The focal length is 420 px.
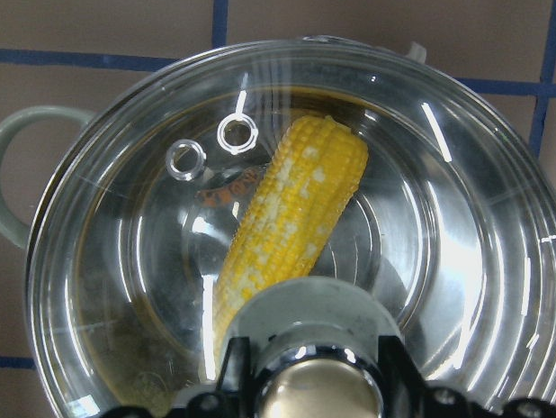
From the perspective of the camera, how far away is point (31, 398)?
35.0 centimetres

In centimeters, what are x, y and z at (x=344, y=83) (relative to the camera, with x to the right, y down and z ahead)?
(2.9, -5.6, 18.6)

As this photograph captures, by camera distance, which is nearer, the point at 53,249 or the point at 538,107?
the point at 53,249

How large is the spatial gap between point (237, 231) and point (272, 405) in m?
0.137

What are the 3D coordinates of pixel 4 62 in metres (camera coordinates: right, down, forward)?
(-0.194, -0.104, 0.298)

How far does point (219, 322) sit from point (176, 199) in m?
0.081

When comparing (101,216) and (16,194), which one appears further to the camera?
(16,194)

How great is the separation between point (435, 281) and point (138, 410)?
8.01 inches

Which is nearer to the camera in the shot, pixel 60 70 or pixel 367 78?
pixel 367 78

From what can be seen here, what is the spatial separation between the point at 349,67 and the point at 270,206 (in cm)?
8.6

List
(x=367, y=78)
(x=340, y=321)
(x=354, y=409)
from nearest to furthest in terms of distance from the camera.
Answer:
(x=354, y=409), (x=340, y=321), (x=367, y=78)

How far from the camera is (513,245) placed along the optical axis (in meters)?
0.198

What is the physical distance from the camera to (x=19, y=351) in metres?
0.342

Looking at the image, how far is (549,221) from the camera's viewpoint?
0.612 ft

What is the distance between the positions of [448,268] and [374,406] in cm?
14.3

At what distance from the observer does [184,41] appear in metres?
0.298

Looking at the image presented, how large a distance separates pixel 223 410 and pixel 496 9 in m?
0.322

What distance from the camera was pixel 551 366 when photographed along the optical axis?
19.4 cm

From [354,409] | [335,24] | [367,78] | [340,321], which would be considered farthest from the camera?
[335,24]

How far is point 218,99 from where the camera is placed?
0.638 feet

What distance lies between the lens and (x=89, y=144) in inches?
7.20

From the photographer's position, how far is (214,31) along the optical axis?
0.297m

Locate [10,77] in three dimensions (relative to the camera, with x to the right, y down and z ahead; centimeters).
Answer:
(-19.2, -9.4, 30.0)
